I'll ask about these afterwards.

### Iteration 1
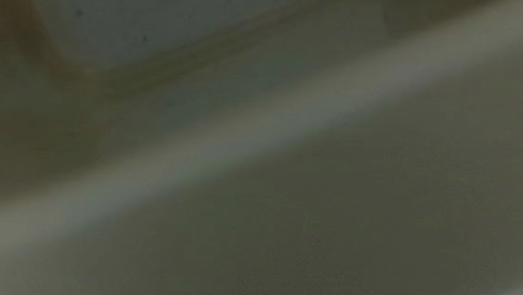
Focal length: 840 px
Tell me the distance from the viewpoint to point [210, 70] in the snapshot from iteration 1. around 126 mm

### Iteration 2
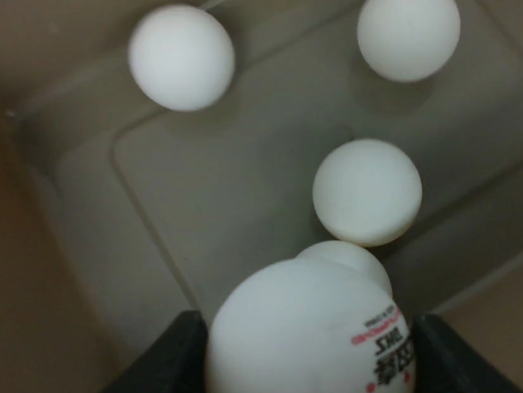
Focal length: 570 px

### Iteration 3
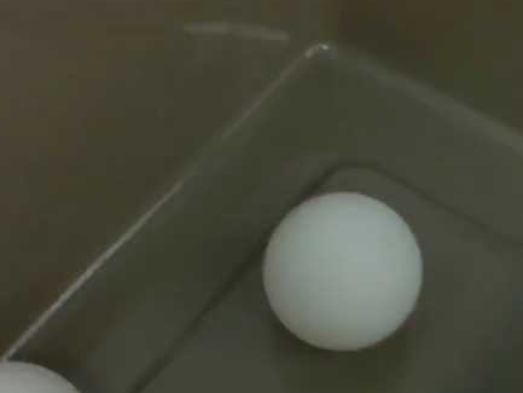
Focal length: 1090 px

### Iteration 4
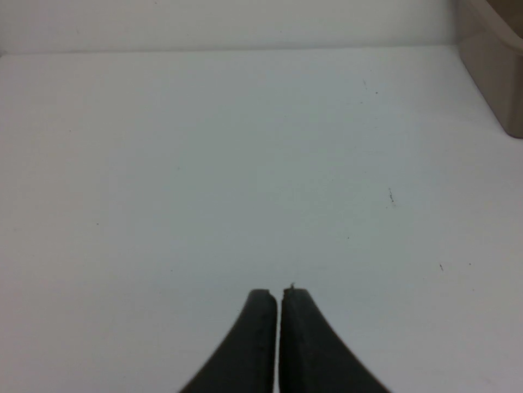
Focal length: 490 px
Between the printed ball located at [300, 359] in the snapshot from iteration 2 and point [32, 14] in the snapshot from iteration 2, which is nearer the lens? the printed ball located at [300, 359] in the snapshot from iteration 2
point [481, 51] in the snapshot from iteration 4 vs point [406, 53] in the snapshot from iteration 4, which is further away point [406, 53] in the snapshot from iteration 4
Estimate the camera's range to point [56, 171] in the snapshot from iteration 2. around 229 mm
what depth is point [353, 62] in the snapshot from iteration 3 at around 343 mm
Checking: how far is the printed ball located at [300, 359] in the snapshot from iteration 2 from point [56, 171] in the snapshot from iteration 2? around 163 mm
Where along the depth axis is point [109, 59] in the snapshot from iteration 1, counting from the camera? around 127 mm
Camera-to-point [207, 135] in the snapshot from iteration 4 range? around 428 mm
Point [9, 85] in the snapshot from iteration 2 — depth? around 230 mm
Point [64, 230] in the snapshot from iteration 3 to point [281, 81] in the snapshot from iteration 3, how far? around 90 mm
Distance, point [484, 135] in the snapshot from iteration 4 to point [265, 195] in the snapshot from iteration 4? around 199 mm
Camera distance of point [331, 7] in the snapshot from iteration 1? around 132 mm
